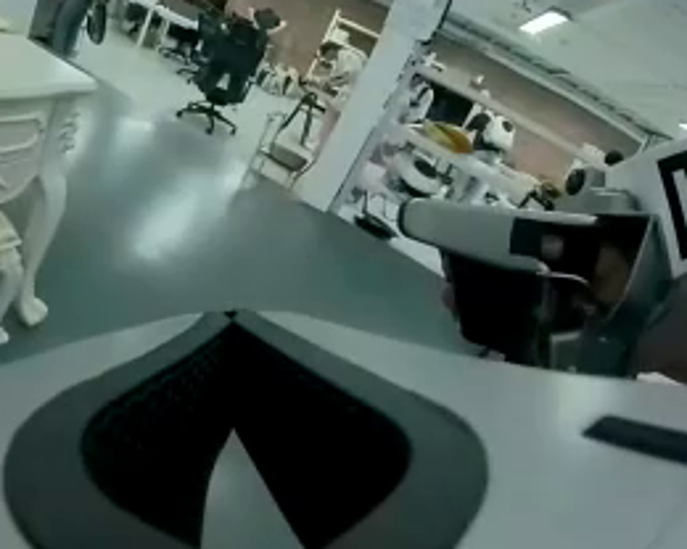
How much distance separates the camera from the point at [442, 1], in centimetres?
203 centimetres

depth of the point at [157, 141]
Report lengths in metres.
2.39 metres

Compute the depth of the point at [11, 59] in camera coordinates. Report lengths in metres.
0.50 metres

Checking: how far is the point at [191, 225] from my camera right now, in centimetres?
182 centimetres

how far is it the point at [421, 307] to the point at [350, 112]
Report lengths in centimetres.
123 centimetres

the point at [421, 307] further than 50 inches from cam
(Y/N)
Y

